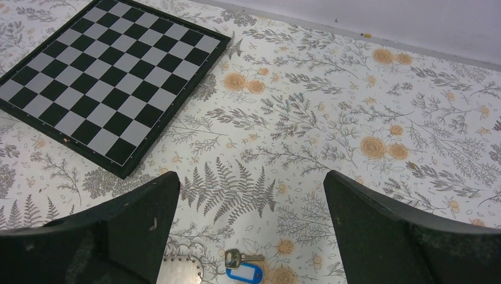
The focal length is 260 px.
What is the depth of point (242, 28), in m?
0.525
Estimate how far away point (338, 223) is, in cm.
12.7
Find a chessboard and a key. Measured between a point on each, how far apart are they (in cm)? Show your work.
Chessboard: at (100, 87), depth ≈ 43.8 cm
Key: at (234, 257), depth ≈ 34.0 cm
Offset in the image plane ≈ 34.6 cm
Depth offset = 43.8 − 34.0 = 9.8 cm
Total distance = √(offset in the image plane² + depth offset²) = √(34.6² + 9.8²) = 36.0 cm
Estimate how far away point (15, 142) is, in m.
0.417
